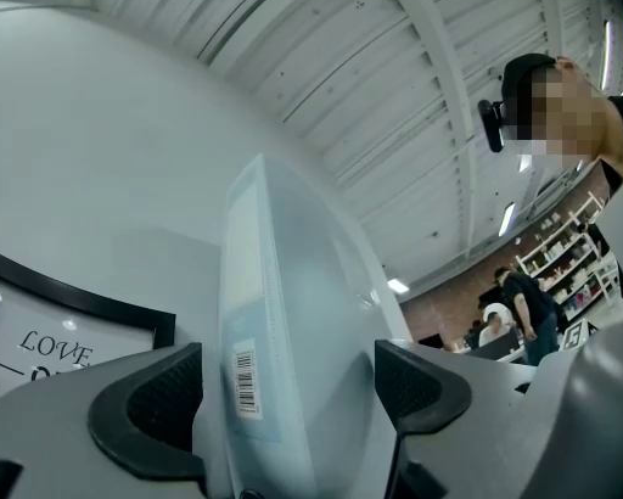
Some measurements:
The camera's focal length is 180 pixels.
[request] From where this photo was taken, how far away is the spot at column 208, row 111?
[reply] ~0.378 metres
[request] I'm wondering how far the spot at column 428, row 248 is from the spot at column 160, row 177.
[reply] ~4.076 metres
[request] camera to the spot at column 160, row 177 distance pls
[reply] ~0.173 metres
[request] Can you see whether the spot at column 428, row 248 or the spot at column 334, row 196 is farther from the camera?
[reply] the spot at column 428, row 248
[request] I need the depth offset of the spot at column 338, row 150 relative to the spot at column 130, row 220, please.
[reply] ~1.376 metres
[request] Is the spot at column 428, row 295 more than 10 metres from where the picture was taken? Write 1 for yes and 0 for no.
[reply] 0
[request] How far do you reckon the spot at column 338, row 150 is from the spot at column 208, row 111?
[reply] ~1.324 metres
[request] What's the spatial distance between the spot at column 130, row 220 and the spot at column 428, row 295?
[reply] ~6.032 metres
